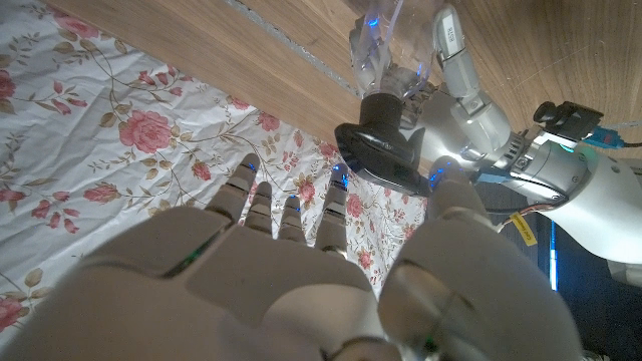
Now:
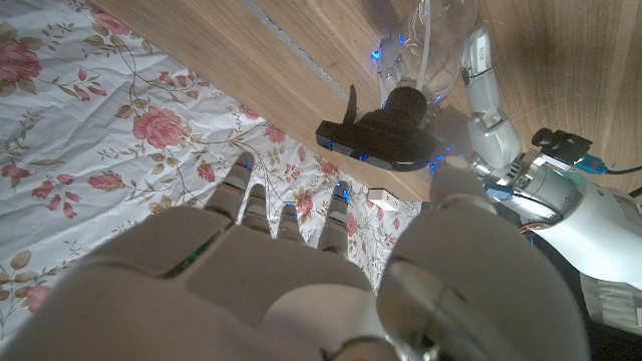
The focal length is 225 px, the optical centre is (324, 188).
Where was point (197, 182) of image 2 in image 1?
[193, 181]
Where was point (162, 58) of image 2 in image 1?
[138, 57]
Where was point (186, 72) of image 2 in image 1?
[165, 69]
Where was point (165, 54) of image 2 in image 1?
[140, 52]
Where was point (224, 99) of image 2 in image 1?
[209, 92]
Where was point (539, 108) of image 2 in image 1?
[554, 63]
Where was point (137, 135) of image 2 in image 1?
[125, 142]
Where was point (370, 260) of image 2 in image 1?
[380, 237]
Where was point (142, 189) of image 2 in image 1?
[139, 195]
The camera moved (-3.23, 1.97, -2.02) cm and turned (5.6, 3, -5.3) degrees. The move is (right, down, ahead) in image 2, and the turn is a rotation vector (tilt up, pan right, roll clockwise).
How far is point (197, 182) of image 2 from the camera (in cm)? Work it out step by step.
Match in image 1: (193, 181)
Lens distortion: small
With the camera's turn undone = (193, 181) rotated by (-5.6, -3, 5.3) degrees = (177, 190)
Shift in x = 177 - 197 = -20 px
Pixels from centre = 177 - 324 = -147 px
Depth = (focal length * move right - pixels from centre * move ahead) / shift = (225 * (-3.23) - (-147) * (-2.02)) / (-20) = (-726.75 - 296.94) / (-20) = -1023.69 / (-20) = 51.2 cm
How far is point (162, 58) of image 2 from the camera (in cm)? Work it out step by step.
Match in image 1: (138, 57)
Lens distortion: small, but non-square pixels can throw off triangulation
Depth ~ 46.7 cm
